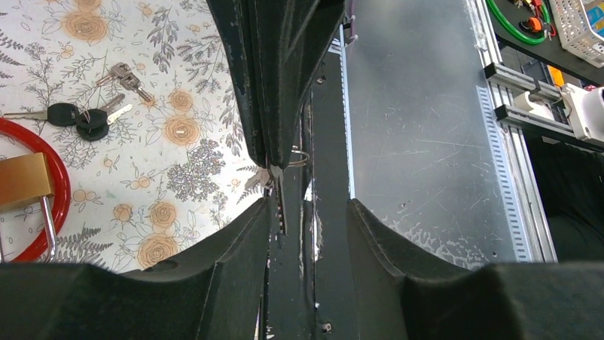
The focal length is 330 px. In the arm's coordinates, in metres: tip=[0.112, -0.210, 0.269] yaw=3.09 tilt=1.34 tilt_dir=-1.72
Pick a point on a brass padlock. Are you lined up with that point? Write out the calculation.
Brass padlock: at (19, 182)
Spot straight below the gripper: (219, 270)
Gap right in the picture ≈ -0.195 m
Gap up in the picture ≈ 0.064 m
Picture right, in the arm's axes = (cos(yaw), sin(yaw)) = (cos(3.09), sin(3.09)) = (-0.999, 0.052)
Picture up, in the arm's axes = (-sin(yaw), cos(yaw)) = (-0.052, -0.999)
Move = gap right * picture right + gap up * picture up = -0.195 * (-0.999, 0.052) + 0.064 * (-0.052, -0.999) = (0.191, -0.074) m
New position = tip + move = (0.112, -0.210) + (0.191, -0.074) = (0.303, -0.284) m
Distance to move = sqrt(0.191^2 + (-0.074)^2) = 0.205 m
Lined up (within 0.02 m)? 0.205 >= 0.02, so no
